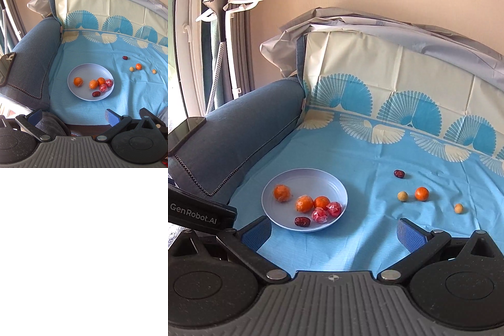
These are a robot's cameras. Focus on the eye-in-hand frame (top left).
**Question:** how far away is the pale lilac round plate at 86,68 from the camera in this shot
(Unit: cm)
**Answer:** 45.1

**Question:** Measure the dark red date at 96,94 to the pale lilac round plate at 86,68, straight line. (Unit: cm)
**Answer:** 14.3

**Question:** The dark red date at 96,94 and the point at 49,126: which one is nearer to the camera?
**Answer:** point at 49,126

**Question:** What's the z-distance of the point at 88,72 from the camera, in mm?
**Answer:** 441

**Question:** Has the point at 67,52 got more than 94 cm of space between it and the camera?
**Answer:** no

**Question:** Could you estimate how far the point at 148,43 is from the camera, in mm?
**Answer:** 643

